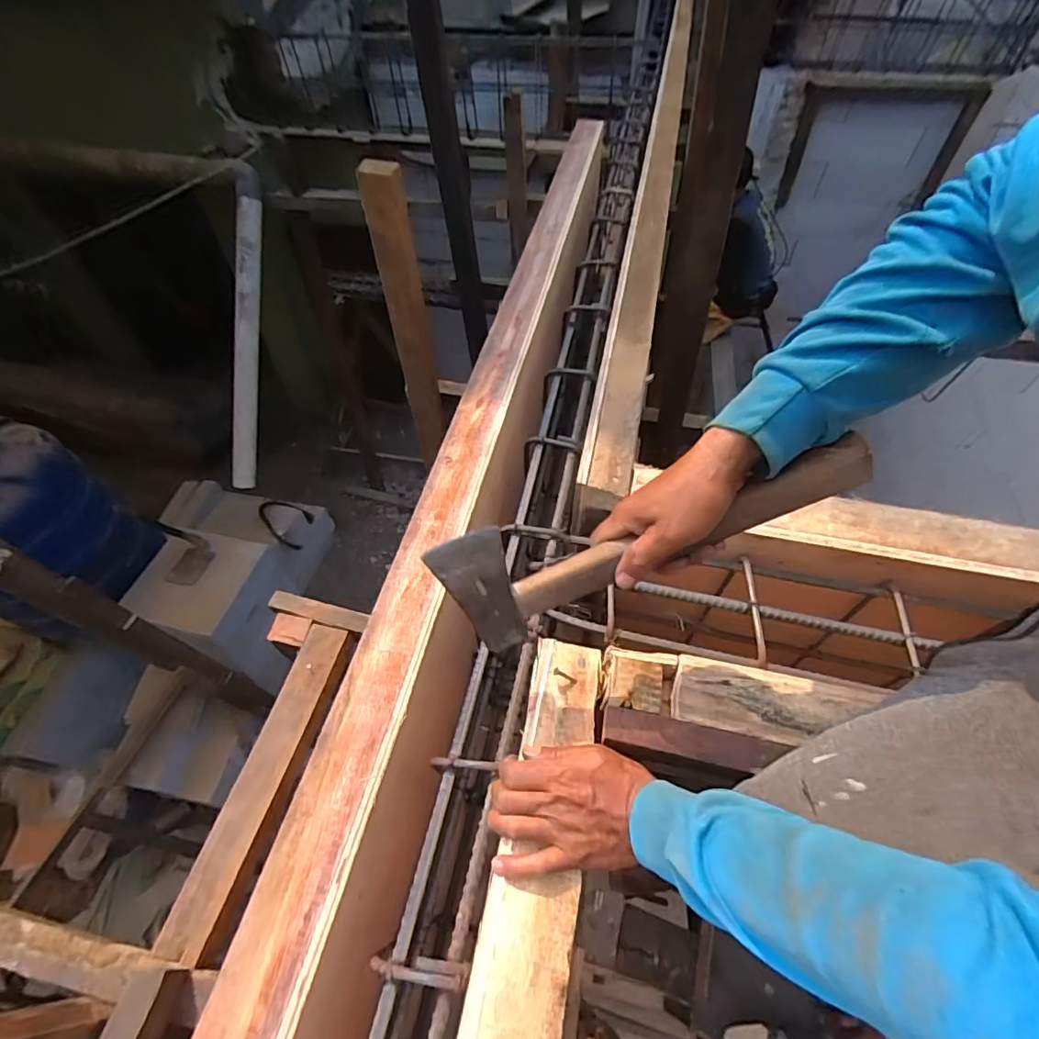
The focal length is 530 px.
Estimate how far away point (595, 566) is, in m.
0.403
